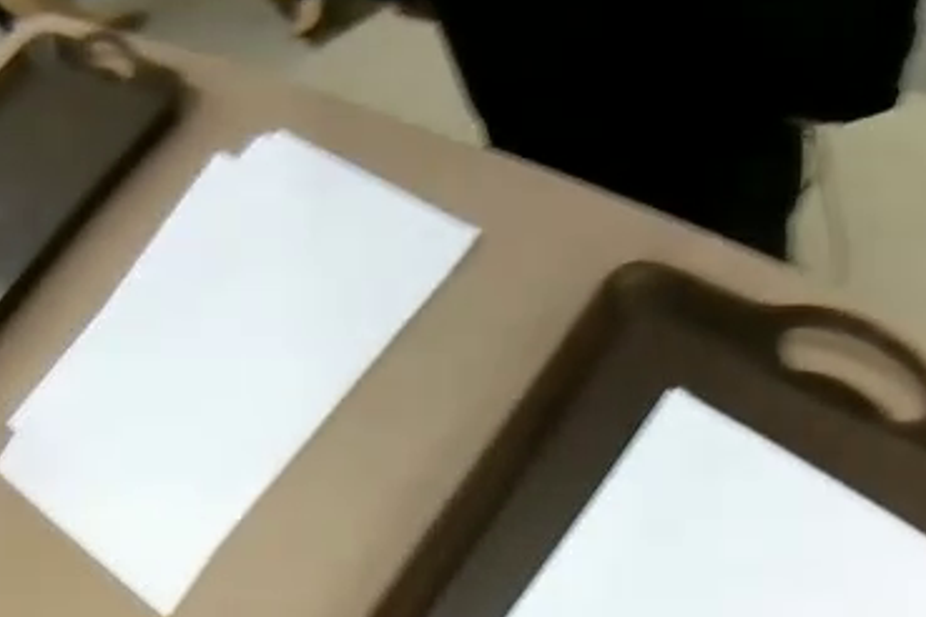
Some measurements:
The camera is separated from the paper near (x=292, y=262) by 605 mm.
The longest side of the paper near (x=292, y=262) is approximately 321 mm.
